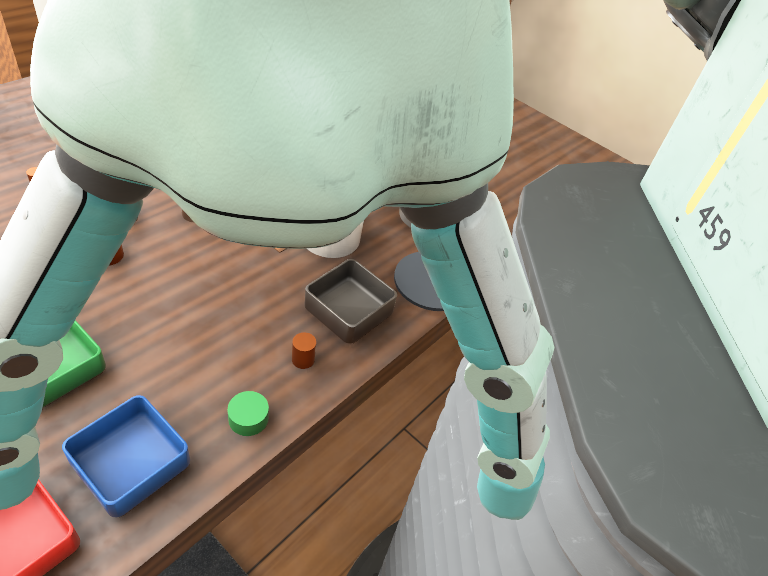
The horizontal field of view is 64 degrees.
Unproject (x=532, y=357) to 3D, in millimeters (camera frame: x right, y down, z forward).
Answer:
(35, 16, 143)

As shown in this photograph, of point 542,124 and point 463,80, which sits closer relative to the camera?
point 463,80

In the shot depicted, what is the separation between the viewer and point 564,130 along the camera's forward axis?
121.1cm

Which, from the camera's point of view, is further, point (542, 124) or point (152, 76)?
point (542, 124)

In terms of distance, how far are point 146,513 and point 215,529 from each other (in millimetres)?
799

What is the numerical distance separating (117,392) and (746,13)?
0.665 metres

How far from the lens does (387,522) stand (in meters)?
1.387

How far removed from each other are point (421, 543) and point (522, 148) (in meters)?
0.755

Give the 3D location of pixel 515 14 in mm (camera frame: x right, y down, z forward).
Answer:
(372, -774, 1721)

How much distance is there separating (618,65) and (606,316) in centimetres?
146.5

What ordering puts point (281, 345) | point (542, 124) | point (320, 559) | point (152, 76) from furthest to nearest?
1. point (320, 559)
2. point (542, 124)
3. point (281, 345)
4. point (152, 76)

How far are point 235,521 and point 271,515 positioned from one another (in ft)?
0.258

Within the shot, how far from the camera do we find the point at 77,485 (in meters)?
0.606

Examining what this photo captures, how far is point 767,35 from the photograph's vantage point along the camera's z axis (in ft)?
1.076

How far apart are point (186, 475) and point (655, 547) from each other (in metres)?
0.494

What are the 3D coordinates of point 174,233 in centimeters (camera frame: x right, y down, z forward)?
(-29.8, -7.7, 86.4)

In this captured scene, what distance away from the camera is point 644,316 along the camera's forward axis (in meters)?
0.354

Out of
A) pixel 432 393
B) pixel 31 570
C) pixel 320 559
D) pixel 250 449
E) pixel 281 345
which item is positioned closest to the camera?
pixel 31 570

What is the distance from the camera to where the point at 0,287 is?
0.121 m

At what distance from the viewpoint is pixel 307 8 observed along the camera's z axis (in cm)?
8.4

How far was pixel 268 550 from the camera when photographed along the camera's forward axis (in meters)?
1.309

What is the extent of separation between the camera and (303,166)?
8.9 cm

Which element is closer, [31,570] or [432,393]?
[31,570]
